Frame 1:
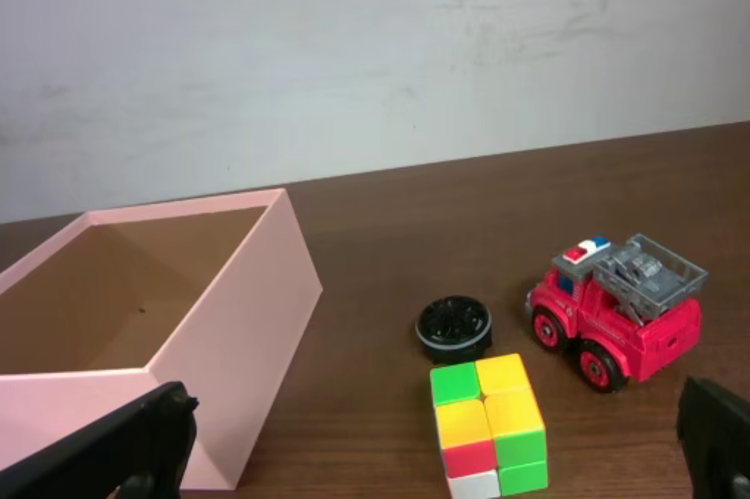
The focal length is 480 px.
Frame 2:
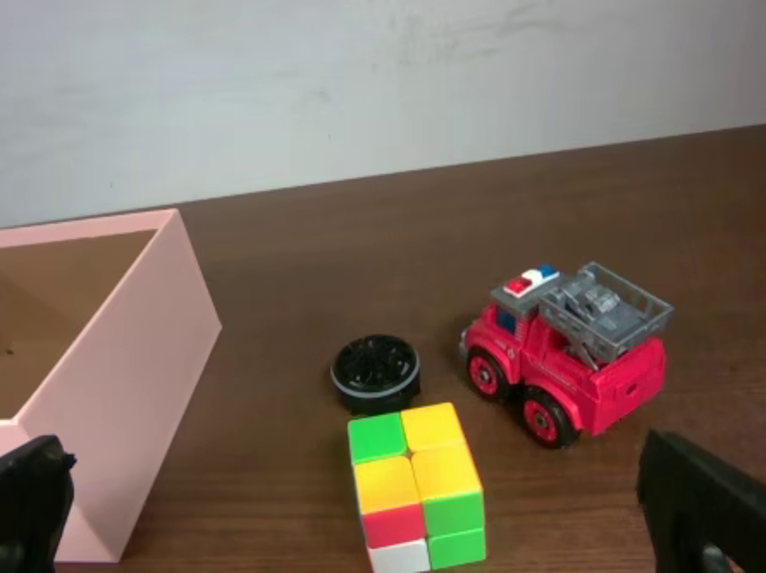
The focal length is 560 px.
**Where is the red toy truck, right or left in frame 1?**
right

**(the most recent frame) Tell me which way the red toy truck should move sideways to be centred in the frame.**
left

